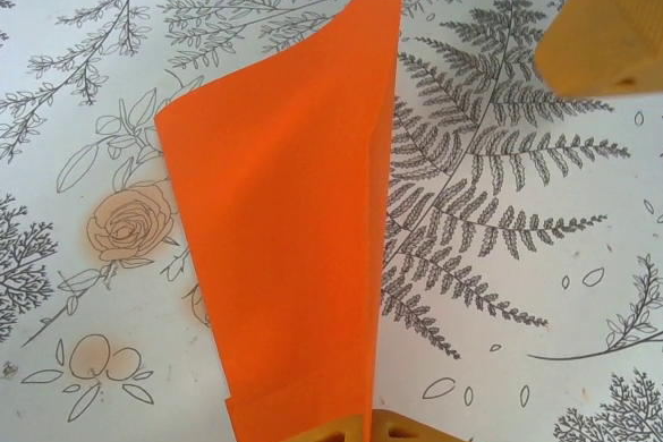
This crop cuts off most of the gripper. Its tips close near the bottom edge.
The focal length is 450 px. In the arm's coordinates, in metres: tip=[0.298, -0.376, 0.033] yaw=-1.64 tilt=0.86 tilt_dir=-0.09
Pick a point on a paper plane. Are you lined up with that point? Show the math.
Paper plane: pixel (289, 235)
Spot straight below the gripper: (365, 440)
Offset right in the image ≈ -0.022 m
Offset up in the image ≈ 0.058 m
Image right, in the arm's axes = (cos(yaw), sin(yaw)) = (cos(-1.64), sin(-1.64)) = (-0.069, -0.998)
Image up, in the arm's axes = (-sin(yaw), cos(yaw)) = (0.998, -0.069)
Move = offset right × image right + offset up × image up = -0.022 × (-0.069, -0.998) + 0.058 × (0.998, -0.069) = (0.059, 0.018) m
Target = tip + move = (0.298, -0.376) + (0.059, 0.018) = (0.357, -0.358) m
Distance to move = √(0.059² + 0.018²) = 0.062 m
Lined up (within 0.02 m)? 0.062 ≥ 0.02, so no
